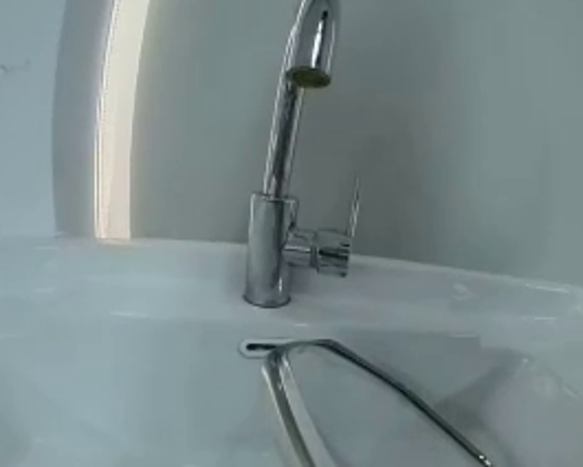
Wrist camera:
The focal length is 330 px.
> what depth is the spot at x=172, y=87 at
Its depth is about 19.3 inches.
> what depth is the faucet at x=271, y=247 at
Its depth is about 12.6 inches.
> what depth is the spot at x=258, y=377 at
Its depth is about 11.6 inches.
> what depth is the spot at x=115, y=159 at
Its depth is about 19.4 inches.
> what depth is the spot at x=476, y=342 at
Its depth is about 12.2 inches.
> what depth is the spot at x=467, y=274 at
Its depth is about 16.1 inches.
